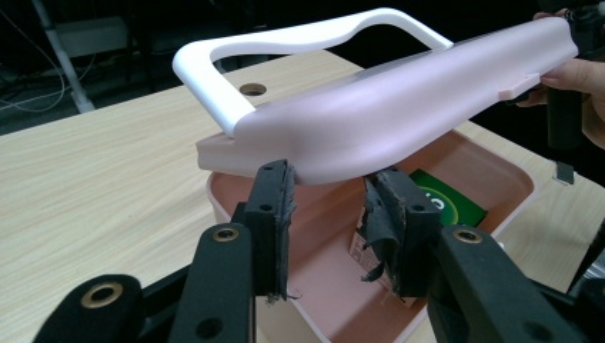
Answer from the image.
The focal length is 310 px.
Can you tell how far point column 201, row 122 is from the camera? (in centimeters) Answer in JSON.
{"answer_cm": 48.2}
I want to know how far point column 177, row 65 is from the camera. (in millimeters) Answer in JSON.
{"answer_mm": 190}
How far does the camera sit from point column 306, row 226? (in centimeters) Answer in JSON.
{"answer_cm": 34.2}
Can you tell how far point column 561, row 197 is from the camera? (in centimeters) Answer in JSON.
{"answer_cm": 41.1}
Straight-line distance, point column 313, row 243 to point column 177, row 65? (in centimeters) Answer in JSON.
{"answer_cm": 21.6}
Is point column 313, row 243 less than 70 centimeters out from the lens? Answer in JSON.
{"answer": true}
